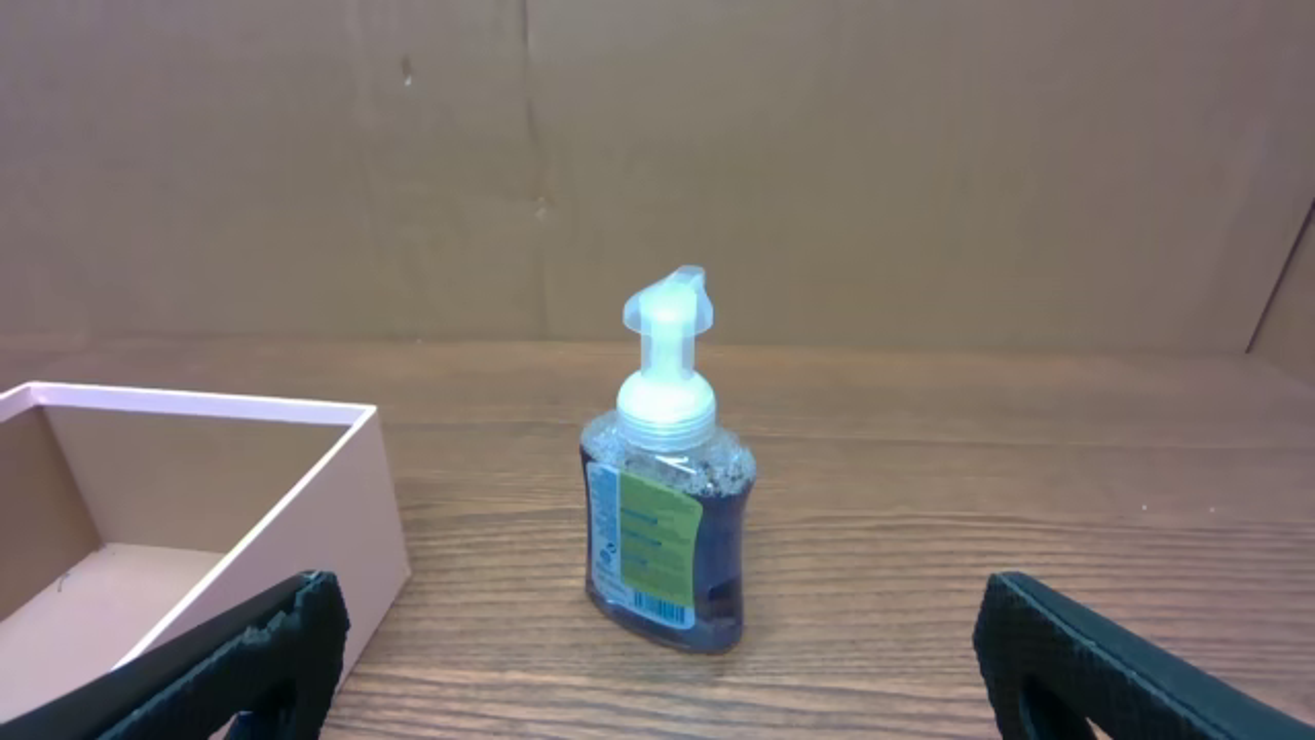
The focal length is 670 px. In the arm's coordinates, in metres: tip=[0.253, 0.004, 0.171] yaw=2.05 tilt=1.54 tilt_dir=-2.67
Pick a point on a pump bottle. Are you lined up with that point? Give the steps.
Pump bottle: at (668, 496)
Going straight down, the gripper lands: below the picture
Gap right in the picture ≈ 0.008 m
Gap up in the picture ≈ 0.155 m
Picture right, in the arm's axes = (cos(yaw), sin(yaw)) = (cos(2.05), sin(2.05)) = (-0.461, 0.887)
Picture up, in the arm's axes = (-sin(yaw), cos(yaw)) = (-0.887, -0.461)
Move = gap right × picture right + gap up × picture up = 0.008 × (-0.461, 0.887) + 0.155 × (-0.887, -0.461) = (-0.141, -0.064) m
New position = tip + move = (0.253, 0.004) + (-0.141, -0.064) = (0.112, -0.060) m
Length of the move = √((-0.141)² + (-0.064)²) = 0.155 m
Lined up (within 0.02 m)? 0.155 ≥ 0.02, so no
